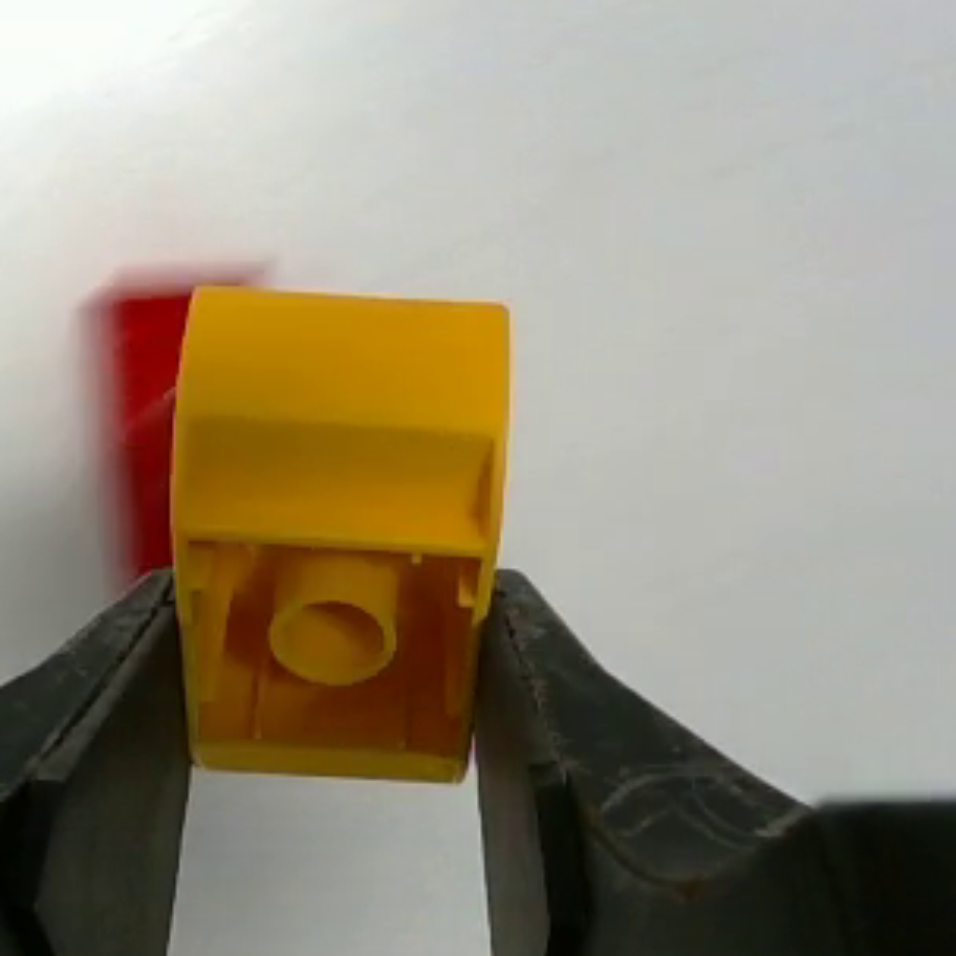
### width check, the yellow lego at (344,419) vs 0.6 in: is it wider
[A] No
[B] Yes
[B]

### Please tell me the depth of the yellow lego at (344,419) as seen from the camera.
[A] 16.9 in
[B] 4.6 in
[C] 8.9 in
[B]

